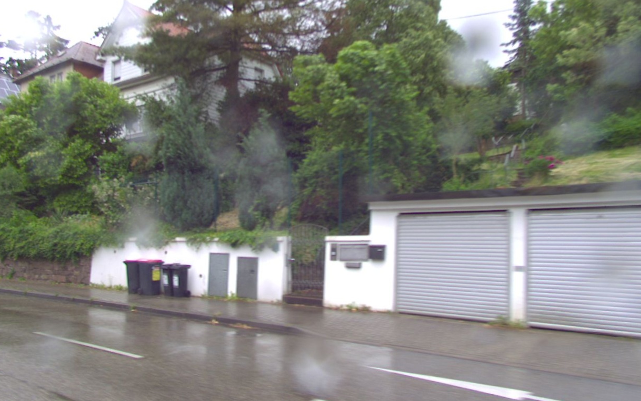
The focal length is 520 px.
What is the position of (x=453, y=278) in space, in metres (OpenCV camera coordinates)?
(2.69, 1.55, 10.86)

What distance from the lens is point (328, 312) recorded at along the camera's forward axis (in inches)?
483

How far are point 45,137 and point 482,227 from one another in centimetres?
2176

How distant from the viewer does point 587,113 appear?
2553 cm

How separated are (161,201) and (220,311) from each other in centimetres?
601

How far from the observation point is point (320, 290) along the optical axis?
14.3 metres

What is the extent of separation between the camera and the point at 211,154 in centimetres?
1616

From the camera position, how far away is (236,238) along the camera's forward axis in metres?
14.0

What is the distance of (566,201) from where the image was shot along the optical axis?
9732 mm

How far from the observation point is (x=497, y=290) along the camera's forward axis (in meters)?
10.3

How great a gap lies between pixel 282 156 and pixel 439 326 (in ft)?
20.6

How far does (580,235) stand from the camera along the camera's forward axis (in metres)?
9.62

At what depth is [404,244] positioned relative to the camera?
11561 mm

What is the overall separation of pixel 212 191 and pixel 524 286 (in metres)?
8.99

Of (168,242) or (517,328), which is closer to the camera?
(517,328)

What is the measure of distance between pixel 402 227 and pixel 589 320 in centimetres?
391

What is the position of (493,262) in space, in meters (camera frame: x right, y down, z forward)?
(3.32, 1.18, 10.44)

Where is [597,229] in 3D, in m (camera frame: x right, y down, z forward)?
(4.74, 0.51, 9.49)

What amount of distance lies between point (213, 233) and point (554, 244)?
9.12 meters

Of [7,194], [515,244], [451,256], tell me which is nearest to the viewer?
[515,244]

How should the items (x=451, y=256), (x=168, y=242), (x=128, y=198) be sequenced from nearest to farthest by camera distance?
(x=451, y=256) → (x=168, y=242) → (x=128, y=198)

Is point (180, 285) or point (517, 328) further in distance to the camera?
point (180, 285)

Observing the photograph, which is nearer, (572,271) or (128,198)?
(572,271)
